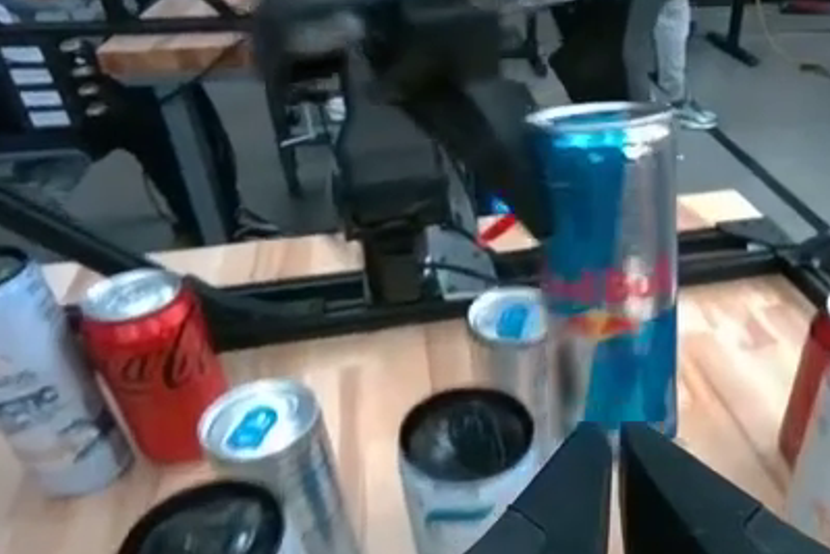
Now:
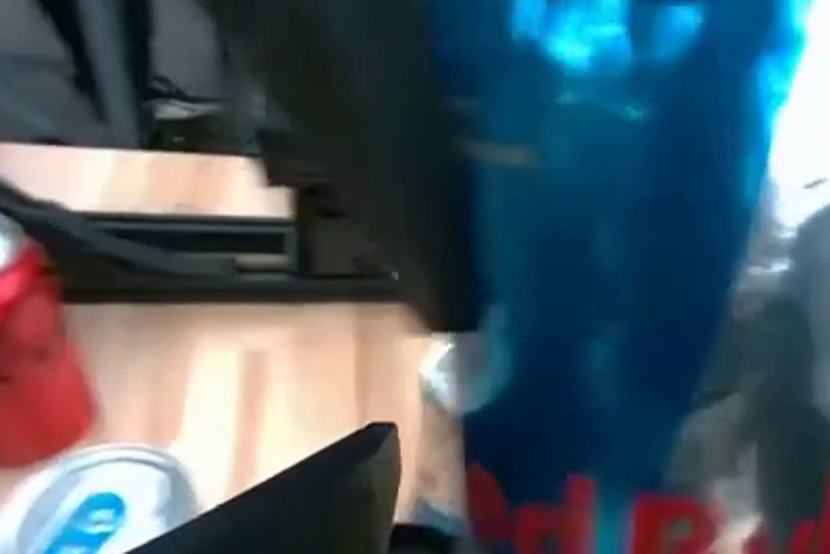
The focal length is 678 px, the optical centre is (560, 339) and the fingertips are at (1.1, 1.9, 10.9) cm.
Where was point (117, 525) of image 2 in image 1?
[271, 424]
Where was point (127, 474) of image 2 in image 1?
[275, 396]
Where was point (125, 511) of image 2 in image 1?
[275, 416]
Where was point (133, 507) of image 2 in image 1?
[282, 413]
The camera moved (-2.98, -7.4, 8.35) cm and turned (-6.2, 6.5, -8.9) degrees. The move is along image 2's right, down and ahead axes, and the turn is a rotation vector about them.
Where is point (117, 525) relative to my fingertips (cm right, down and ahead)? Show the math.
In image 1: (271, 424)
Lens distortion: small
Without the rotation = (271, 424) rotated by (6.2, -6.5, 8.9) degrees = (172, 299)
Parallax in y = 299 − 525 = -226 px
Pixels from centre = 299 − 339 = -40 px
Depth = (focal length × move down − pixels from centre × move ahead) / parallax = (678 × (-7.4) − (-40) × 8.35) / (-226) = (-5017.2 − (-334)) / (-226) = -4683.2 / (-226) = 20.7 cm
Right of the camera ≈ -13.7 cm
Down from the camera ≈ 5.8 cm
From the fingertips = (right, down, depth) − fingertips = (-13.7, 5.8, 20.7) − (1.1, 1.9, 10.9) = (-14.8, 3.9, 9.8) cm
Between the fingers? no
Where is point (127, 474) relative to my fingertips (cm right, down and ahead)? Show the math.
In image 1: (275, 396)
Lens distortion: small
Without the rotation = (275, 396) rotated by (6.2, -6.5, 8.9) degrees = (180, 270)
Parallax in y = 270 − 474 = -204 px
Pixels from centre = 270 − 339 = -69 px
Depth = (focal length × move down − pixels from centre × move ahead) / parallax = (678 × (-7.4) − (-69) × 8.35) / (-204) = (-5017.2 − (-576.15)) / (-204) = -4441.05 / (-204) = 21.8 cm
Right of the camera ≈ -14.1 cm
Down from the camera ≈ 4.4 cm
From the fingertips = (right, down, depth) − fingertips = (-14.1, 4.4, 21.8) − (1.1, 1.9, 10.9) = (-15.2, 2.5, 10.9) cm
Between the fingers? no
